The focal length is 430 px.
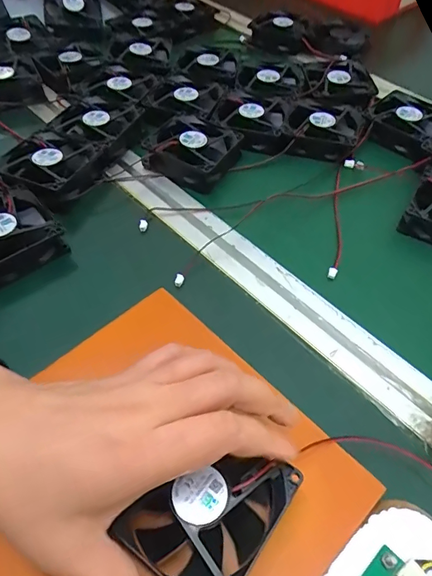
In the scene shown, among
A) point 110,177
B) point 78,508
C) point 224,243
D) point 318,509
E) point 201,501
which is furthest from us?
point 110,177

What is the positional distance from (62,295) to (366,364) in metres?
0.28

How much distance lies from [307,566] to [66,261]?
294 millimetres

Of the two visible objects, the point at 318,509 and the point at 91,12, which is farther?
the point at 91,12

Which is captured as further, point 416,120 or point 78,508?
point 416,120

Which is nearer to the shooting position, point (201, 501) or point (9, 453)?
point (9, 453)

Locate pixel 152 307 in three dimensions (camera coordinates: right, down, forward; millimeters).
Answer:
(-48, 15, 326)

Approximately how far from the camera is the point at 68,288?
41.5 centimetres

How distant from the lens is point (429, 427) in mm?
292

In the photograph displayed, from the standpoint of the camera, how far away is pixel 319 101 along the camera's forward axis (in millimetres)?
507

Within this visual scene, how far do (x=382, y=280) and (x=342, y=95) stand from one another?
0.23 meters

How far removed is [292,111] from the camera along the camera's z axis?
1.609 ft

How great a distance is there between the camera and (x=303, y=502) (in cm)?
24.3

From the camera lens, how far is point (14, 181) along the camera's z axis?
15.79 inches

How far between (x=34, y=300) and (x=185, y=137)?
217mm

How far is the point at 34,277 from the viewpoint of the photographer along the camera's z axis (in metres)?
0.38

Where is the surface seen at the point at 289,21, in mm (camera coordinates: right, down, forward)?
(107, -386, 628)

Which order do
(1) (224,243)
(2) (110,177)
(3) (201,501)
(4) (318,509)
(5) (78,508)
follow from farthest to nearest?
(2) (110,177) → (1) (224,243) → (4) (318,509) → (3) (201,501) → (5) (78,508)

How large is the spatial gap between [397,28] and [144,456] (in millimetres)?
809

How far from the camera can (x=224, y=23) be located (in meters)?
0.67

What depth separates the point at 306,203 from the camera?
44.3 cm

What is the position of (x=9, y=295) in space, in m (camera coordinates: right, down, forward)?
(-0.177, 0.006, 0.370)
